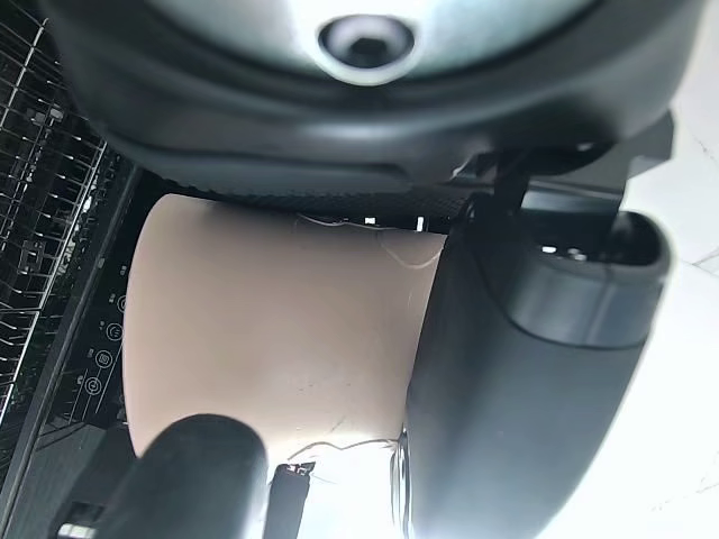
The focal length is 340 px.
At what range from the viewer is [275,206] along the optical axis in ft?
0.323

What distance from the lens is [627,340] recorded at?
5.2 centimetres

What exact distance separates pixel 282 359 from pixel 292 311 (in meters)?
0.013

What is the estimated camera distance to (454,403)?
67 mm

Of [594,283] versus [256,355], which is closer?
[594,283]

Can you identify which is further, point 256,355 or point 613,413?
point 256,355

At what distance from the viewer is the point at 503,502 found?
7.3 cm

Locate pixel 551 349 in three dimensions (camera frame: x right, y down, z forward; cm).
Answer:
(2.8, 1.1, 5.4)

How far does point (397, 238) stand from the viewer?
10.3 cm

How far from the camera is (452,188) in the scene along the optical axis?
0.077m

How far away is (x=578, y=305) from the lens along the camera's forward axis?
5.0cm

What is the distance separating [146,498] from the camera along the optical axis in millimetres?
62

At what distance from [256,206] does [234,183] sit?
0.129 ft

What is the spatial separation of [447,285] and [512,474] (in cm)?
4.0

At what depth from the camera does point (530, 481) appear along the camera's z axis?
6.9 cm

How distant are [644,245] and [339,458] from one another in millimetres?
85

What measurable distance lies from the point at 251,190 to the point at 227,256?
0.038 m

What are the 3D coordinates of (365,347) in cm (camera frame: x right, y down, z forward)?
(-0.3, 1.8, 9.4)

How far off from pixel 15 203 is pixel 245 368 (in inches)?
14.68

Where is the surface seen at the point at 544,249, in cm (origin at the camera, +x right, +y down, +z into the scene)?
(2.5, -0.5, 5.1)

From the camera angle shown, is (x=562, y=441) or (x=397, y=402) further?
(x=397, y=402)
